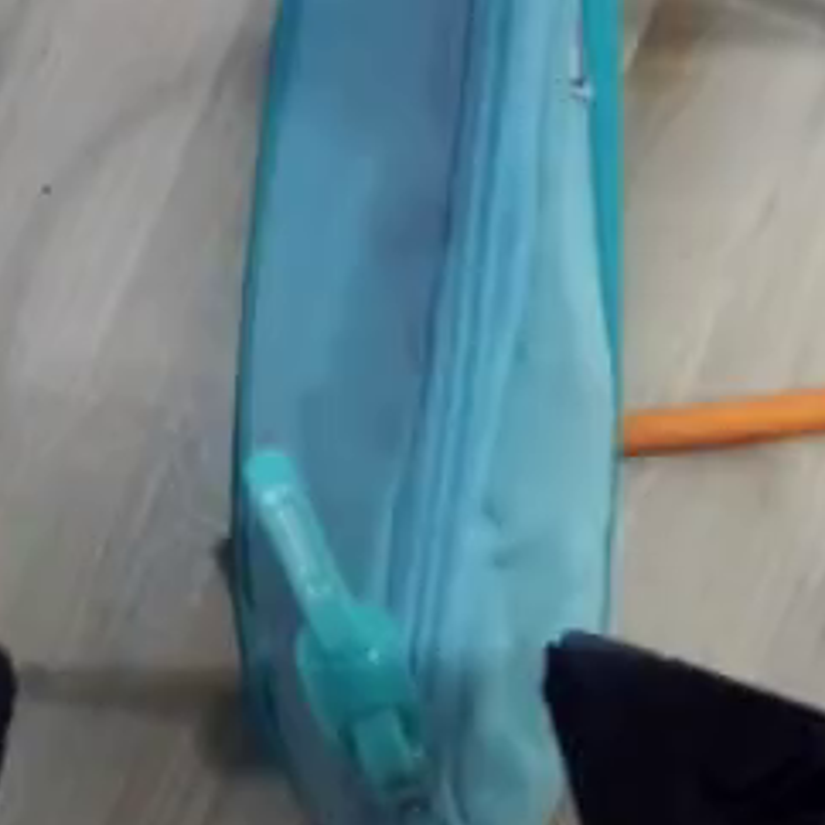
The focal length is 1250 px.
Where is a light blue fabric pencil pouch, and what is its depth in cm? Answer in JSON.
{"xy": [427, 502], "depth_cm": 21.2}
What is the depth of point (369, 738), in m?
0.21
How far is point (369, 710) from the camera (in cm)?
20.7
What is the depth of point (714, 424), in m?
0.30
